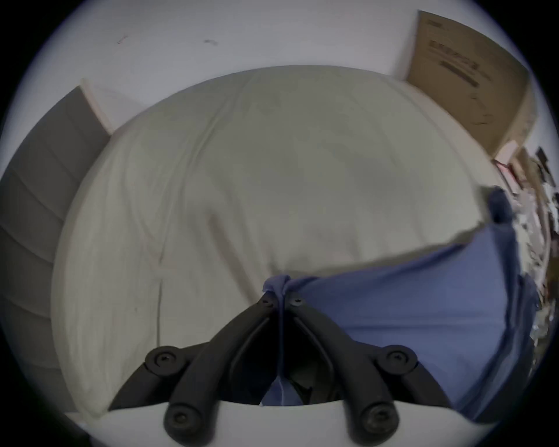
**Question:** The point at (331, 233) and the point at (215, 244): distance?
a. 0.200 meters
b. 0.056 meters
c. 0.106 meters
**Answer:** c. 0.106 meters

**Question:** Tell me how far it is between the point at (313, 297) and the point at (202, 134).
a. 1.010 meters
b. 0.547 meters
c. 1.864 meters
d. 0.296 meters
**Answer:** d. 0.296 meters

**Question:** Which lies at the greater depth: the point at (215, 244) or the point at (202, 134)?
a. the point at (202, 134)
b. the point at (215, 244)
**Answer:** a. the point at (202, 134)

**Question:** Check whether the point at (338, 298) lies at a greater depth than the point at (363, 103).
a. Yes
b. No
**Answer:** b. No

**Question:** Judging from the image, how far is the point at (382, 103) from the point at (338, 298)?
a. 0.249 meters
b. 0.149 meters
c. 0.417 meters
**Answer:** c. 0.417 meters

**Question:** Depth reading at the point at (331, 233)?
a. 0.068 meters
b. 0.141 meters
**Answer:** b. 0.141 meters

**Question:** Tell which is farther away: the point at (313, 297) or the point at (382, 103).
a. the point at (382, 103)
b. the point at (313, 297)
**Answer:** a. the point at (382, 103)

